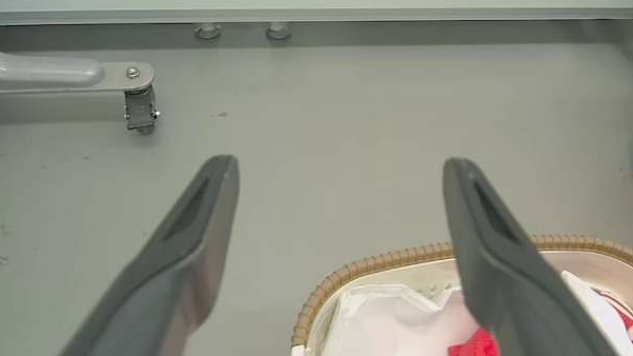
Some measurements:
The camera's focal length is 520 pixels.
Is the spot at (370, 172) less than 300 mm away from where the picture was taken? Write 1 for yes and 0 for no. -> 0
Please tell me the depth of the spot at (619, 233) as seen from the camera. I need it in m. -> 0.583
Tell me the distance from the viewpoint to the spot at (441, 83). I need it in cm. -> 72.3
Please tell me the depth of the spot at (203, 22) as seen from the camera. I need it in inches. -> 29.9
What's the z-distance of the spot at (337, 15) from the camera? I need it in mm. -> 700
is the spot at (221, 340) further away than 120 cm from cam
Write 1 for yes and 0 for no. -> 0
